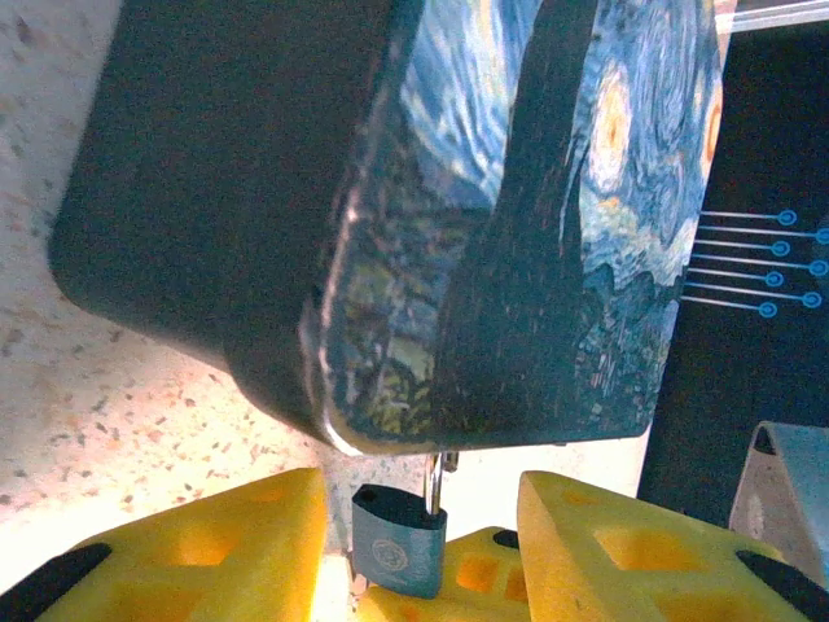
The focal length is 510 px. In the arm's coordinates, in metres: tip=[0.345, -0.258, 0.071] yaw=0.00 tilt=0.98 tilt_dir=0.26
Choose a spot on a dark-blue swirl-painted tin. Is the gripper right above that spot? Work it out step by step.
Dark-blue swirl-painted tin: pixel (622, 157)
Spot straight below the gripper: (231, 412)
Gap right in the image ≈ 0.041 m
Gap up in the image ≈ 0.061 m
Image right, in the arm's axes = (cos(yaw), sin(yaw)) = (cos(0.00), sin(0.00)) = (1.000, 0.000)
Image up, in the arm's axes = (-sin(yaw), cos(yaw)) = (0.000, 1.000)
Move = gap right · image right + gap up · image up = 0.041 · (1.000, 0.000) + 0.061 · (0.000, 1.000) = (0.041, 0.061) m
Target = tip + move = (0.345, -0.258) + (0.041, 0.061) = (0.386, -0.197) m
Distance to move = √(0.041² + 0.061²) = 0.073 m
Lined up (within 0.02 m)? 0.073 ≥ 0.02, so no
